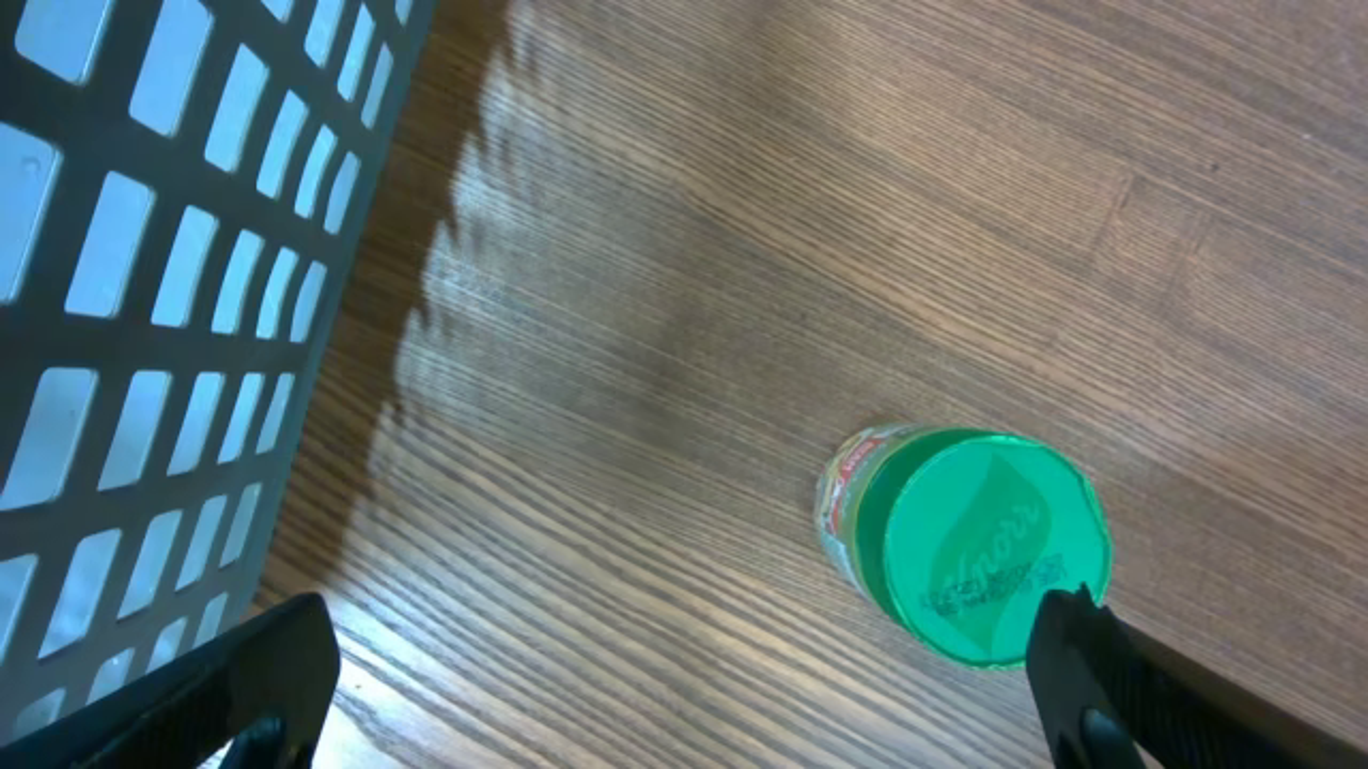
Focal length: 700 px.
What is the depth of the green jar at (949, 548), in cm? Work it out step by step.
Actual size ≈ 6.2 cm
Edges: (896, 618), (1034, 441)
Size in pixels = √((1034 - 896)² + (618 - 441)²) = 224 px
Distance from the camera = focal length · actual size / size in pixels = 700 · 6.2 / 224 = 19.4 cm
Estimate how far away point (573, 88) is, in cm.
27.6
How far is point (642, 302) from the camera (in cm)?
27.5
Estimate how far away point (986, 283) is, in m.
0.280
